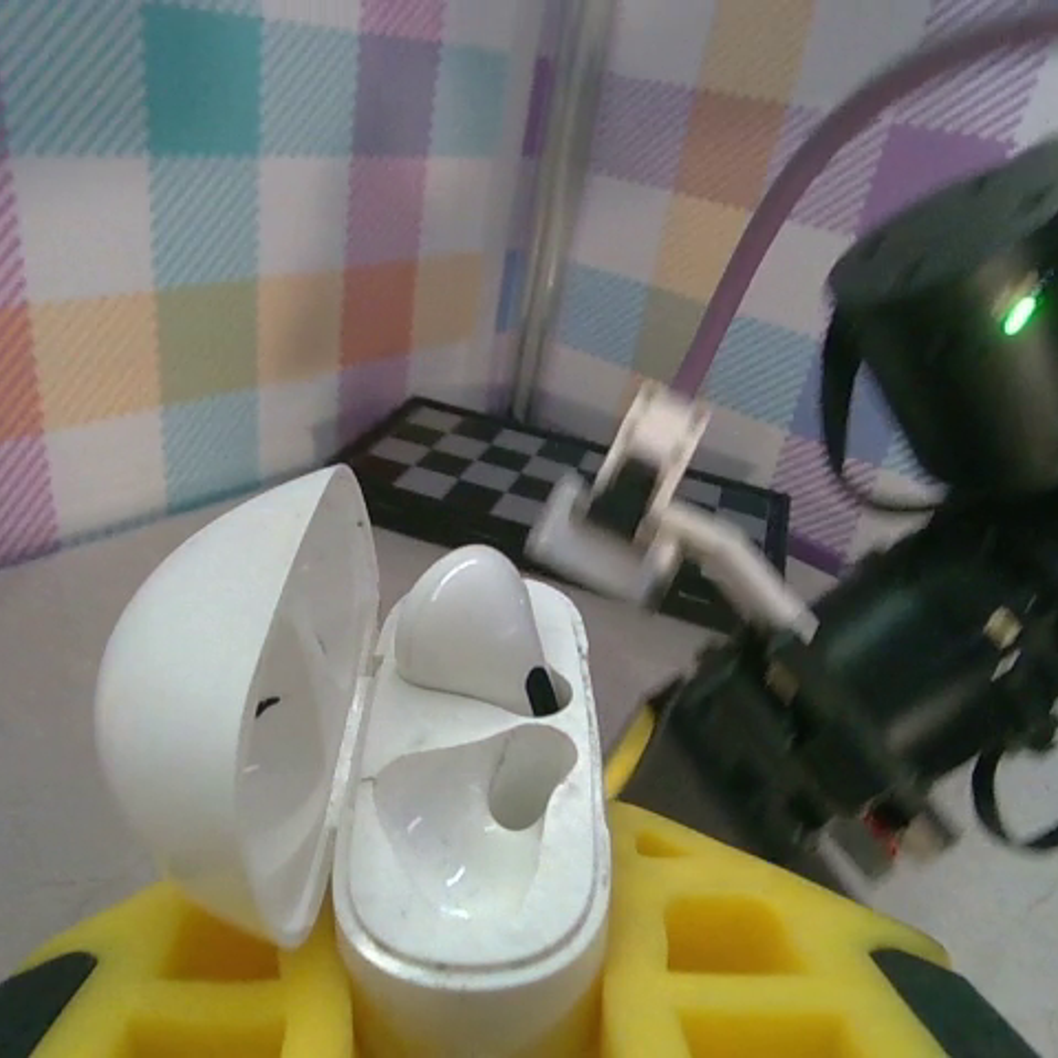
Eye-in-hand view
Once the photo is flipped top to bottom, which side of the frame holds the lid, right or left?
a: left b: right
a
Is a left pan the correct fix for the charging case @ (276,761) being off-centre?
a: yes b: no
a
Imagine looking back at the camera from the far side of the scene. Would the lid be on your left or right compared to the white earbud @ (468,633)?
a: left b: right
b
